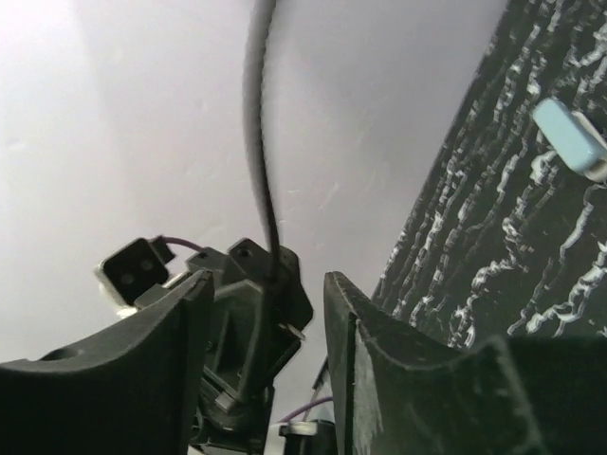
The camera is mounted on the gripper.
Prompt: Is the surface at (507, 331) nearer than 22 centimetres to the camera or not?
(1) Yes (2) No
Response: 2

Prompt: Okay, the surface at (107, 336) versus the surface at (133, 198): which one's closer to the camera?
(1) the surface at (107, 336) (2) the surface at (133, 198)
Response: 1

Prompt: Estimate the distance from the camera to the surface at (210, 31).
(1) 190.9 centimetres (2) 69.0 centimetres (3) 114.8 centimetres
Response: 2

Prompt: What's the depth of the surface at (570, 83) in this frame?
(1) 28.2 centimetres (2) 50.8 centimetres
Response: 2

Prompt: Depth of the surface at (517, 241) from the viewer?
(1) 93.1 centimetres (2) 48.5 centimetres
Response: 2

Prompt: How far away from the viewer does the surface at (516, 282) sit?
(1) 71.6 centimetres (2) 46.1 centimetres
Response: 2

